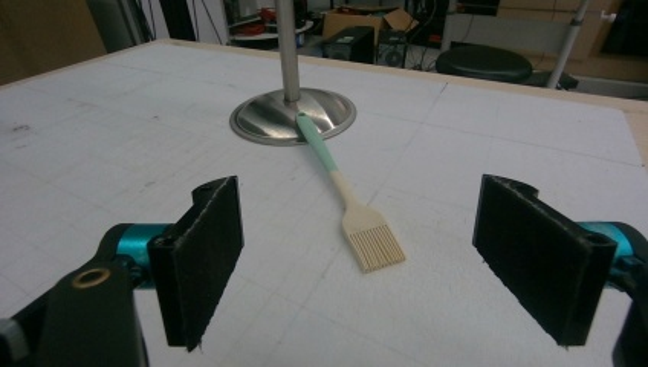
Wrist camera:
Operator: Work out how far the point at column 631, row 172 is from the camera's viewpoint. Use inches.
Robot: 11.0 in.
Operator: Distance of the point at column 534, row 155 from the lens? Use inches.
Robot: 12.1 in.
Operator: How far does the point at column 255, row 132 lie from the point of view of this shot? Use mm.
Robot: 351 mm.
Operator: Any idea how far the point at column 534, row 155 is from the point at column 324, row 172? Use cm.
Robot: 19.5 cm.
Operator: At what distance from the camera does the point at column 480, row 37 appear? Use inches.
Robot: 68.2 in.
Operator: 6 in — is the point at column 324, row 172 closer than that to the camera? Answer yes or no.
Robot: No.
